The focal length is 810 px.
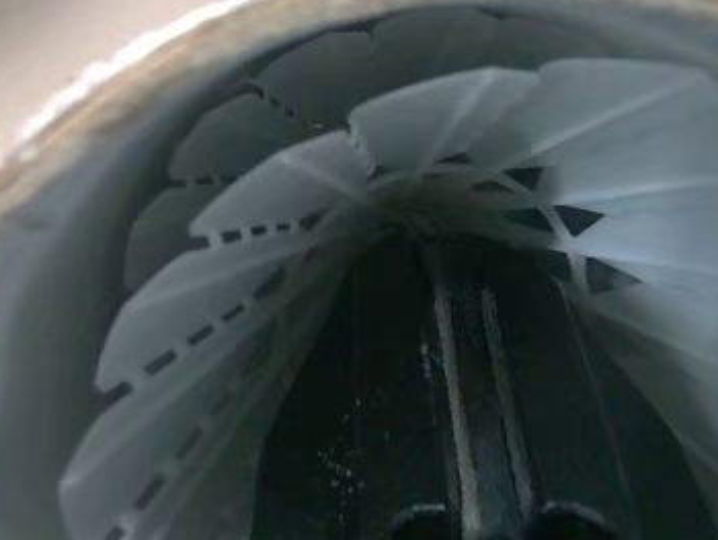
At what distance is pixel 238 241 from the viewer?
70mm

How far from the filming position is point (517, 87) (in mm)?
60

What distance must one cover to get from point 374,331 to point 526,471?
17mm

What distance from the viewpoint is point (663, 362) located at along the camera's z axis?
0.080m

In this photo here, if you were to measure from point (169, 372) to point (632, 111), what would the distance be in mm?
43

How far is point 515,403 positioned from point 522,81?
0.025 meters

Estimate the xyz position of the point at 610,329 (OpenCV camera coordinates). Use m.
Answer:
(0.026, 0.006, 0.084)

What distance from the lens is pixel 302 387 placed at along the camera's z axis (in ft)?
0.223

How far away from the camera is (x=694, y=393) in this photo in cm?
7.7

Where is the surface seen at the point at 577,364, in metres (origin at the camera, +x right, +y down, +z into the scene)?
(0.018, 0.008, 0.067)

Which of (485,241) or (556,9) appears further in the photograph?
(485,241)

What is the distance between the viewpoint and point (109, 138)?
0.174 feet

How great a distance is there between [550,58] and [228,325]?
36 millimetres

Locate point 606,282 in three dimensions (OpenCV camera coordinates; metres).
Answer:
(0.026, 0.001, 0.084)

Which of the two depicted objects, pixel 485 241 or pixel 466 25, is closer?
pixel 466 25

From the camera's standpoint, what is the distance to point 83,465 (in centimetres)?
6.3

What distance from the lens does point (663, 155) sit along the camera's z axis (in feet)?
0.214

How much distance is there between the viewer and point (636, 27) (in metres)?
0.050
